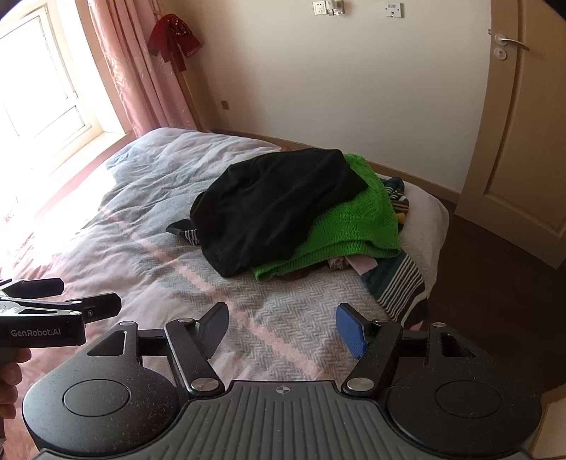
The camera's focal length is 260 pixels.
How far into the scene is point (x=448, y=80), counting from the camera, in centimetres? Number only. 90.7
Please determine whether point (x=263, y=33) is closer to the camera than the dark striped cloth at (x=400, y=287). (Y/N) N
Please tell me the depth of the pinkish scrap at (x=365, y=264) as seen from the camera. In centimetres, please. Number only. 47.6
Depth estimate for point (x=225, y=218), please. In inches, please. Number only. 24.2
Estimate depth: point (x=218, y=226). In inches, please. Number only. 24.2
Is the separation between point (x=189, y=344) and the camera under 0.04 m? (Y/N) N
